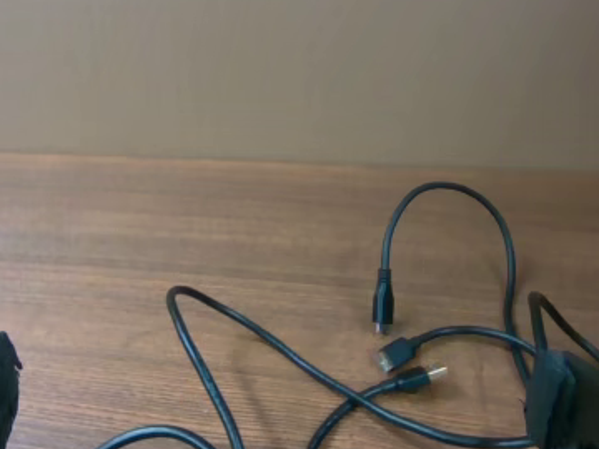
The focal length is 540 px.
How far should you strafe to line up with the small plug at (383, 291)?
70 millimeters right

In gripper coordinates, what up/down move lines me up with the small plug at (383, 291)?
159 millimeters down

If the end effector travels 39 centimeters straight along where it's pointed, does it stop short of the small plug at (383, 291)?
no

